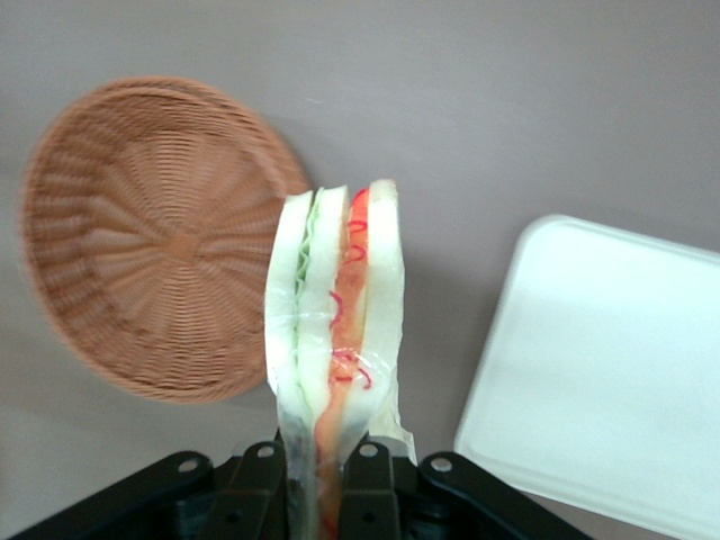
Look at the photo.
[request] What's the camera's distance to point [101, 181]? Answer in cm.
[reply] 42.9 centimetres
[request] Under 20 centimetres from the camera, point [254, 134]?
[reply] no
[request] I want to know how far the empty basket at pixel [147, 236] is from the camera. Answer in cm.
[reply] 43.5 centimetres
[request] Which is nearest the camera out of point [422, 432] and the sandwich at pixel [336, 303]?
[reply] the sandwich at pixel [336, 303]
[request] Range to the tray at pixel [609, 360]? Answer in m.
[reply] 0.404 metres
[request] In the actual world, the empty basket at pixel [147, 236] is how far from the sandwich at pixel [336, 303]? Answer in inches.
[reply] 14.4 inches
